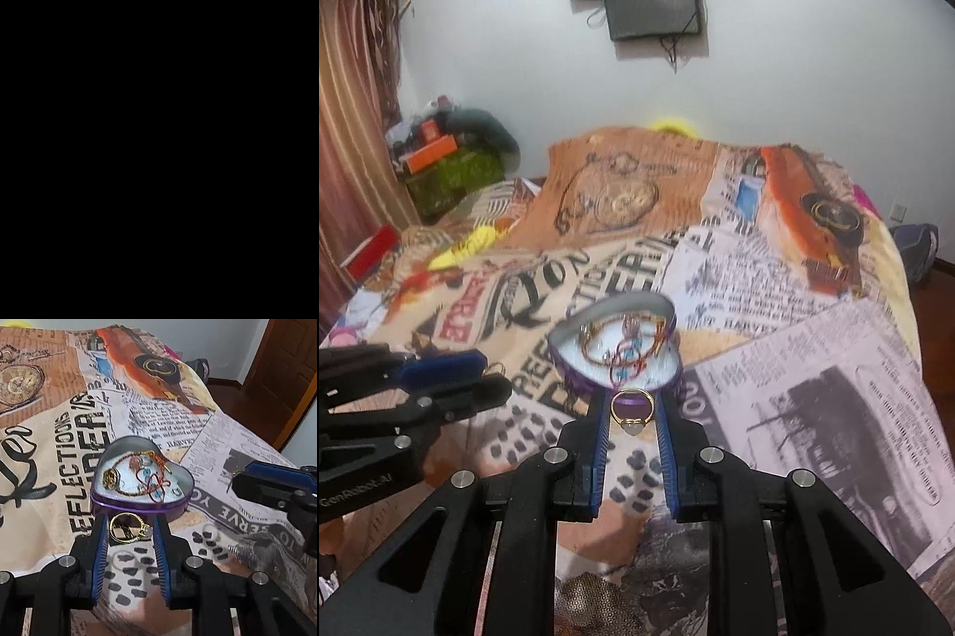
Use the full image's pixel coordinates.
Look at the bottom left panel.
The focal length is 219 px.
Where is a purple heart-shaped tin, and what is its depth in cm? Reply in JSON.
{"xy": [142, 482], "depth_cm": 21.1}
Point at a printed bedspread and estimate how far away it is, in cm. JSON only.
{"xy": [17, 457], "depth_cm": 25.5}
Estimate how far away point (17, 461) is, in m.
0.250
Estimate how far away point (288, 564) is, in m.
0.163
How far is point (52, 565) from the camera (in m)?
0.074
